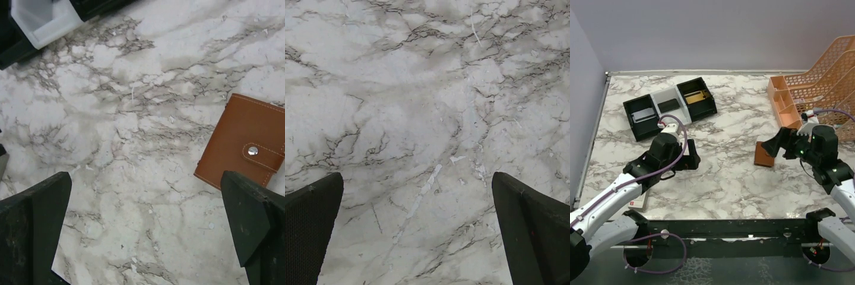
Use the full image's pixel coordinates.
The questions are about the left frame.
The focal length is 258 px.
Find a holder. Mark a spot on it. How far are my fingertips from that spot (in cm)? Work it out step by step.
Where the fingertips would meet: pixel (146, 176), depth ≈ 14.9 cm
Holder: pixel (249, 141), depth ≈ 26.8 cm
Forward = object depth − fingertip depth = 26.8 − 14.9 = 11.9 cm
Right of the fingertips ≈ 10.2 cm
Down from the fingertips ≈ -2.1 cm
Total distance = √(forward² + right² + down²) = √(11.9² + 10.2² + (-2.1)²) = 15.8 cm
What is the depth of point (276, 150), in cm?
25.3
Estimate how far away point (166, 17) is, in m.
0.372
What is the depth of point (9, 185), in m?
0.505
